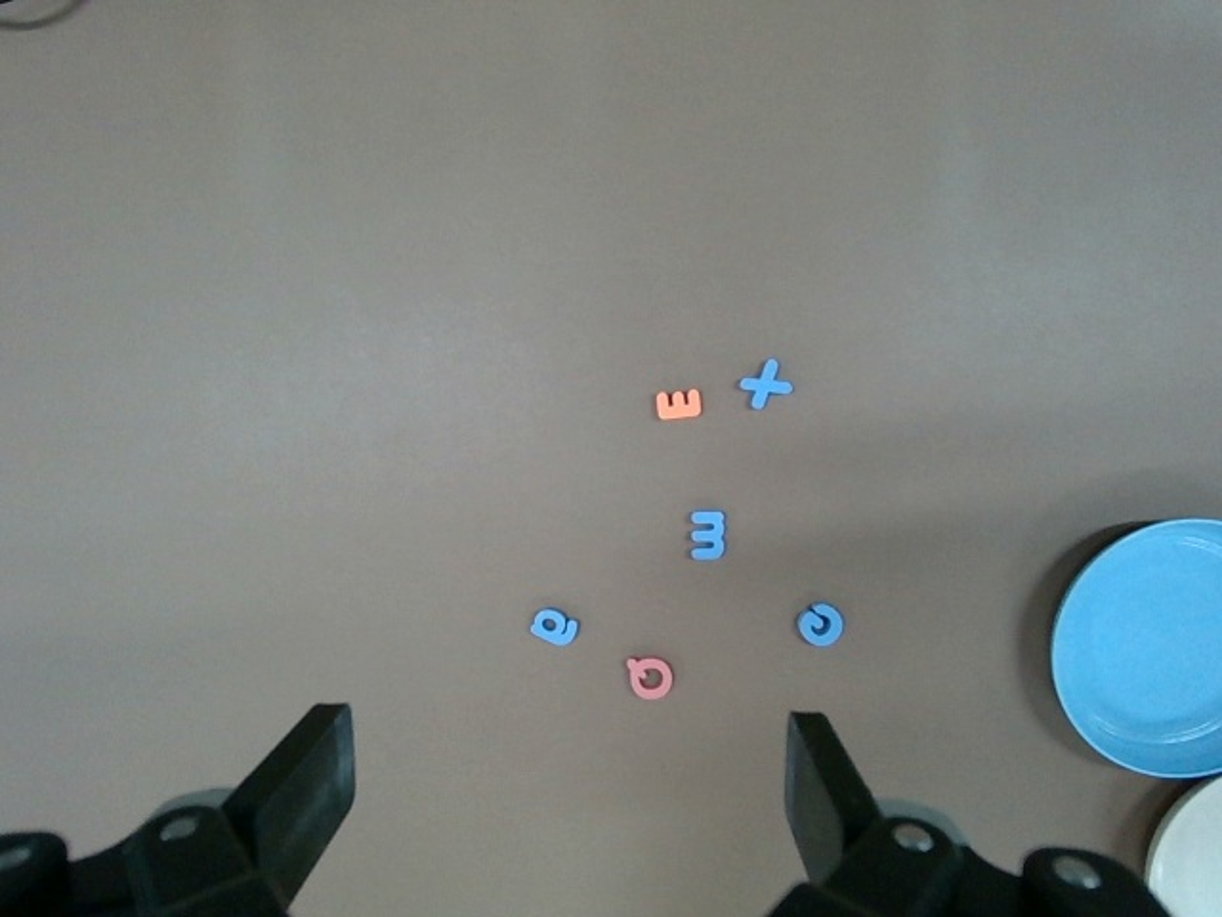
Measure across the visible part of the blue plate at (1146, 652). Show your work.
Actual span ≈ 18.6 cm
Edge pixels: (1136, 530), (1136, 770)
Span in the image = 770 − 530 = 240 px
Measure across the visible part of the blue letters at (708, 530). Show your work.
Actual span ≈ 3.8 cm
Edge pixels: (708, 511), (708, 560)
Span in the image = 560 − 511 = 49 px
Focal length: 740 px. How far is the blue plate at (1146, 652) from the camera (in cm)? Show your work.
Distance = focal length × actual span ÷ span in the image = 740 × 18.6 ÷ 240 = 57.4 cm
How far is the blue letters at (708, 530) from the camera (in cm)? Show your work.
Distance = focal length × actual span ÷ span in the image = 740 × 3.8 ÷ 49 = 57.4 cm
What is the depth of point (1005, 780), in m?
0.584
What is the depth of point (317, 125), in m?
0.549
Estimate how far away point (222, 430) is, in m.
0.569
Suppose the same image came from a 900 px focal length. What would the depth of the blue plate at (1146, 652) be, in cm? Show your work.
Distance = focal length × actual span ÷ span in the image = 900 × 18.6 ÷ 240 = 69.8 cm
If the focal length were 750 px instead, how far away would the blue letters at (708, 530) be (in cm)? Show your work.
Distance = focal length × actual span ÷ span in the image = 750 × 3.8 ÷ 49 = 58.2 cm
